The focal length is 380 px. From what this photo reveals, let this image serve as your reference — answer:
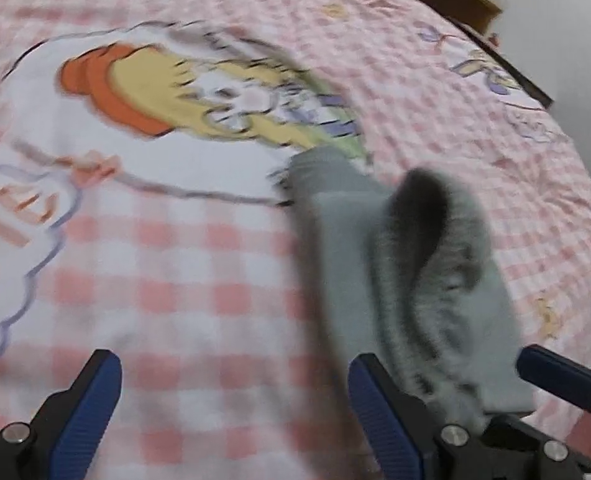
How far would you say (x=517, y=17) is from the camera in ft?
5.463

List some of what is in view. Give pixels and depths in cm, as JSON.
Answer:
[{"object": "pink checked bedsheet", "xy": [186, 341], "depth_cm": 15.8}, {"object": "pants", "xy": [409, 280], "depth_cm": 19.2}]

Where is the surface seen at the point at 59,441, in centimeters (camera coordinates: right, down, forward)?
(-4.8, 4.3, 6.0)

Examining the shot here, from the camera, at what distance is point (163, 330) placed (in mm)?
155

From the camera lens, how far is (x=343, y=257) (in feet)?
0.658

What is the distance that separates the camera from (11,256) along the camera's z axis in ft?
0.450

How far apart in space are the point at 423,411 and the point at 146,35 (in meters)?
0.411

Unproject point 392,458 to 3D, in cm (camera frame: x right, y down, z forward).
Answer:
(2.5, 5.2, 7.9)

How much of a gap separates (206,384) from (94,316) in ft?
0.188

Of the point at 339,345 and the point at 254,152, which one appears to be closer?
the point at 339,345

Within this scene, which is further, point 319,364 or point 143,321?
point 319,364

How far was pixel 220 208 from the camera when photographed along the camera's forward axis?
0.679 feet

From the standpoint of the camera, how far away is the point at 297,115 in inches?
12.37

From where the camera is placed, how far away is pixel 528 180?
50.8 centimetres

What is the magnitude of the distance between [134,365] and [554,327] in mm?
377

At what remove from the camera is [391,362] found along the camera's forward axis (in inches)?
7.06

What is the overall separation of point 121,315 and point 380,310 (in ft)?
0.409

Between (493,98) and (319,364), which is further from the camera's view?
(493,98)
